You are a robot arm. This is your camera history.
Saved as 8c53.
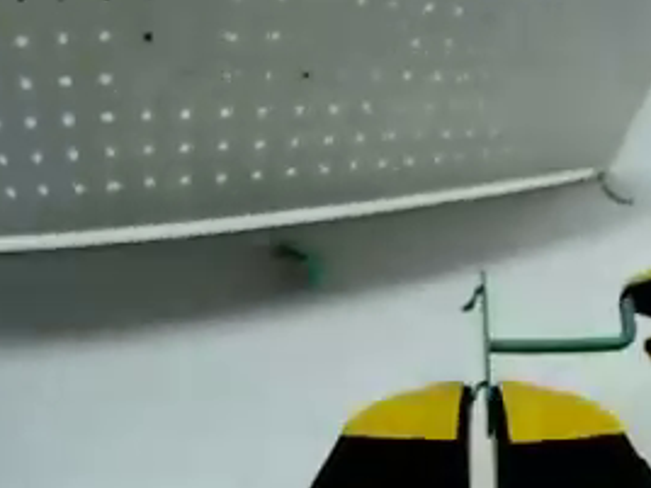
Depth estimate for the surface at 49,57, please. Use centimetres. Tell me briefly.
Estimated at 25 centimeters.

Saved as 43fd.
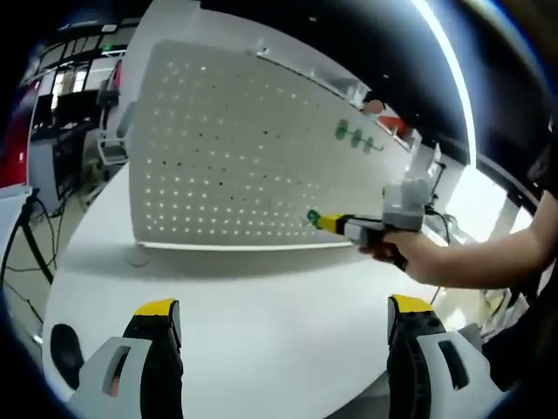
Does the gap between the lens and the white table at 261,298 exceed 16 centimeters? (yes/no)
yes

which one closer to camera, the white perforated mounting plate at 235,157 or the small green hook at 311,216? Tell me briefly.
The white perforated mounting plate.

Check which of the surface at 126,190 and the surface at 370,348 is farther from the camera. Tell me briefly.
The surface at 126,190 is deeper.

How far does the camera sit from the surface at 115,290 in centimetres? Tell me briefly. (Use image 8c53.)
That's 34 centimeters.

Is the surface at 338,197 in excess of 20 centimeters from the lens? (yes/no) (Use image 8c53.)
yes

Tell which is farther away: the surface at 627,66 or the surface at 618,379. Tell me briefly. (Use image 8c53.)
I'd go with the surface at 627,66.

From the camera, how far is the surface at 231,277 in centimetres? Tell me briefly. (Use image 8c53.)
The camera is 36 centimeters from the surface at 231,277.

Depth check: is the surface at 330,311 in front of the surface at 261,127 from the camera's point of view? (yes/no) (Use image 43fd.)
no

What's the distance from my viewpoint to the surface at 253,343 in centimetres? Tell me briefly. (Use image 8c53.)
Maybe 33 centimeters.

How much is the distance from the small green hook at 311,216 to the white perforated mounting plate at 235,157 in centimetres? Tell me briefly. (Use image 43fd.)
About 17 centimeters.

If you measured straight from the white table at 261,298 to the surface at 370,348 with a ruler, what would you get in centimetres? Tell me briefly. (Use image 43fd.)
The distance is about 24 centimeters.

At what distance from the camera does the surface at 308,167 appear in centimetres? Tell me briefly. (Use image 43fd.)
The camera is 36 centimeters from the surface at 308,167.

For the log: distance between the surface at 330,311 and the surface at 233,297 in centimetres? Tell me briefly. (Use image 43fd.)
Around 20 centimeters.

